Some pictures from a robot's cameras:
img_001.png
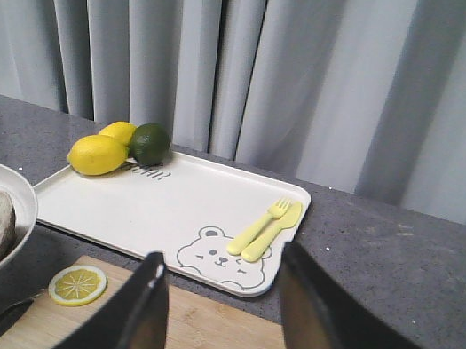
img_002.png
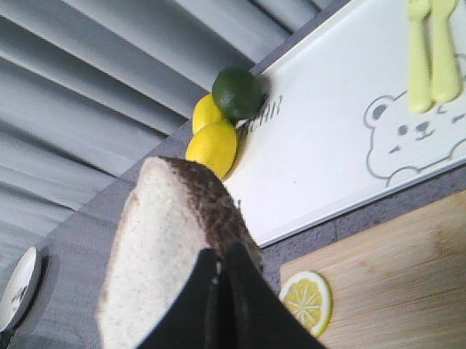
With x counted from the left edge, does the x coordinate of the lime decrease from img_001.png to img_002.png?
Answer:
no
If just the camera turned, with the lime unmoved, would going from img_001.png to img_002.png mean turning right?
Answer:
no
